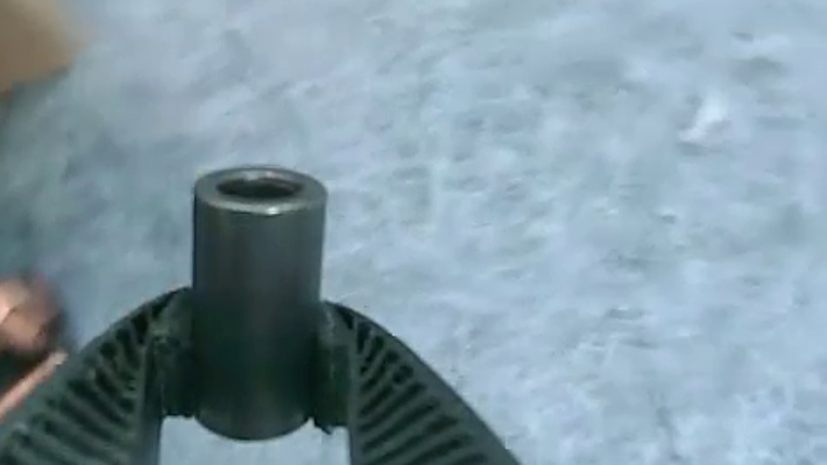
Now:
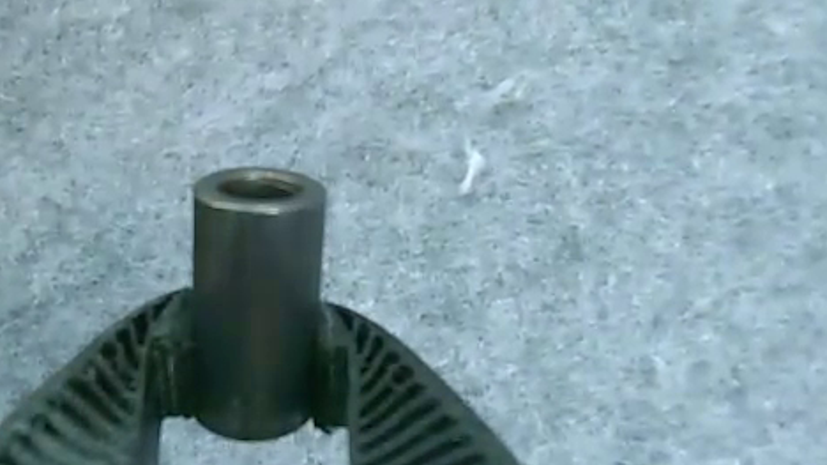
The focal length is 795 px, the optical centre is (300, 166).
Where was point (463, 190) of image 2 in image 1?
[688, 137]
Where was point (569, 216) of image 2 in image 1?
[797, 192]
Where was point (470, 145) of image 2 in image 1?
[709, 94]
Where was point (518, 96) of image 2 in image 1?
[782, 56]
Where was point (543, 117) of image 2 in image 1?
[797, 85]
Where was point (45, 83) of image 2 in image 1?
out of view
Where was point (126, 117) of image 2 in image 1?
out of view
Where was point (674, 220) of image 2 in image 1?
out of view
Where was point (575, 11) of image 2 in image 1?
out of view
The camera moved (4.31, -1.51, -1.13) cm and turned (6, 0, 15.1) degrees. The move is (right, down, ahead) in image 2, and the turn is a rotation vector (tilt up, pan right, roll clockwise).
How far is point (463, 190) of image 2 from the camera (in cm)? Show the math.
Same point in image 1: (688, 137)
Lens distortion: small
Corrected for the turn = (688, 137) rotated by (-6, 0, -15.1) degrees = (676, 120)
Parallax in x = 676 - 463 = 213 px
Pixels from centre = 676 - 300 = 376 px
Depth = (focal length * move right - pixels from centre * move ahead) / parallax = (795 * 4.31 - 376 * (-1.13)) / 213 = (3426.45 - (-424.88)) / 213 = 3851.33 / 213 = 18.1 cm
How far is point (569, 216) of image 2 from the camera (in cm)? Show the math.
Same point in image 1: (797, 192)
Lens distortion: small
Corrected for the turn = (797, 192) rotated by (-6, 0, -15.1) degrees = (798, 144)
Parallax in x = 798 - 569 = 229 px
Pixels from centre = 798 - 300 = 498 px
Depth = (focal length * move right - pixels from centre * move ahead) / parallax = (795 * 4.31 - 498 * (-1.13)) / 229 = (3426.45 - (-562.74)) / 229 = 3989.19 / 229 = 17.4 cm
